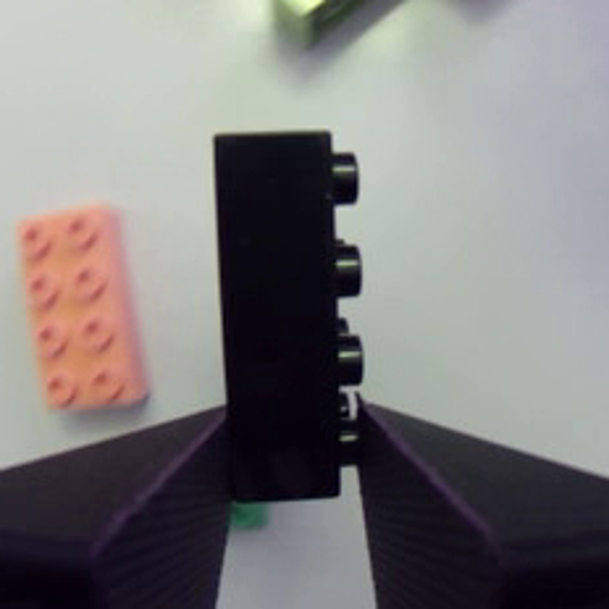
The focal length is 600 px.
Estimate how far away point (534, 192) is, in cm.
19.6
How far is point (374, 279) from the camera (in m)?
0.195
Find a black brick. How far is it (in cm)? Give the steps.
Location: (282, 318)
Opposite edges: (284, 131), (299, 498)
Apparent span = √((299 - 284)² + (498 - 131)²) = 367 px
True span ≈ 7.3 cm
Distance = focal length × true span / apparent span = 600 × 7.3 / 367 = 11.9 cm
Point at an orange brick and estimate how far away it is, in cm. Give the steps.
Location: (82, 305)
Opposite edges: (64, 210), (97, 407)
Apparent span = √((97 - 64)² + (407 - 210)²) = 200 px
True span ≈ 6.2 cm
Distance = focal length × true span / apparent span = 600 × 6.2 / 200 = 18.6 cm
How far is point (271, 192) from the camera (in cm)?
11.2
